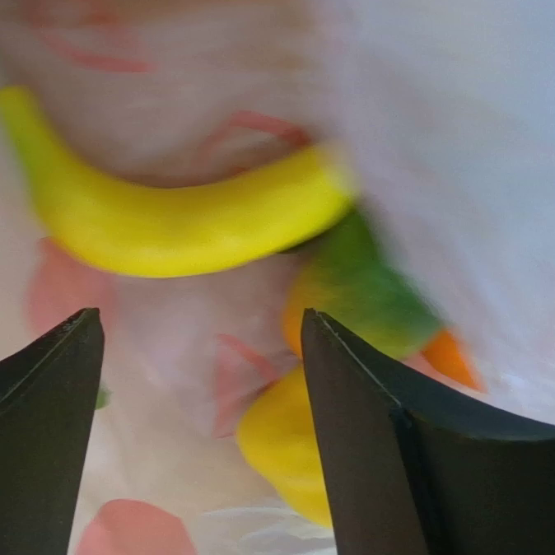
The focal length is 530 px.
Prompt: In the camera view, which horizontal direction from the green-and-orange fruit @ <364, 290> is the gripper in?
Response: left

Prompt: in this photo, which way does the banana @ <179, 221> have to slide to end up at the green-and-orange fruit @ <364, 290>: right or left?
Response: right

Prompt: Can you tell me whether moving the gripper 5.3 inches forward would leave its fingertips short of the green-and-orange fruit @ <364, 290>? (Y/N)
Response: N.

